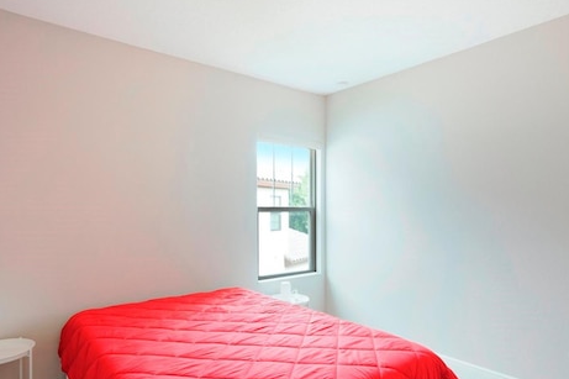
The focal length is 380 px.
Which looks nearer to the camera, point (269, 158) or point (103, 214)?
point (103, 214)

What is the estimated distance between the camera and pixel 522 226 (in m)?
2.74

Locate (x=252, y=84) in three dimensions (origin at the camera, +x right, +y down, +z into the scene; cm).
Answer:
(-31, -98, 371)

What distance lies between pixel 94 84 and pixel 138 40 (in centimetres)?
47

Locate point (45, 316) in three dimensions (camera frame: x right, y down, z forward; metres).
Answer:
(-1.61, 0.86, 2.49)

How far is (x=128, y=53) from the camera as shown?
9.76 feet

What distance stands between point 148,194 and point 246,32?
1.41 metres

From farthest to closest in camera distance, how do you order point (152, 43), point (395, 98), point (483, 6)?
point (395, 98) > point (152, 43) > point (483, 6)

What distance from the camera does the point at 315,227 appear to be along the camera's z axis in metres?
4.23

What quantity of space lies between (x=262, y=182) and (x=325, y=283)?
4.37 feet

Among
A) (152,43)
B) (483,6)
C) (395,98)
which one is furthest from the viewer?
(395,98)

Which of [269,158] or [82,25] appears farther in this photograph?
[269,158]

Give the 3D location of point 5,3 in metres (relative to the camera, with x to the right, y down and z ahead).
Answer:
(-1.71, -1.13, 2.39)

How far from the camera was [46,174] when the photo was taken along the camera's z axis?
255cm

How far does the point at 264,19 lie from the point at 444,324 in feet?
8.92

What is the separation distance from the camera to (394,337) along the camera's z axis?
6.60 feet

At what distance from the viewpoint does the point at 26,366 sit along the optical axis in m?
2.42

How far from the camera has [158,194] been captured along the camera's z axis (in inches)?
120

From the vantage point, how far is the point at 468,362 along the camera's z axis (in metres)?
2.98

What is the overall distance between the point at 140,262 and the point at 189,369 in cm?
148

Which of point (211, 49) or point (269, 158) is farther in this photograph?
point (269, 158)

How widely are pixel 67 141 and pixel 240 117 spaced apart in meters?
1.48

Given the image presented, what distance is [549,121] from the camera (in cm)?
265
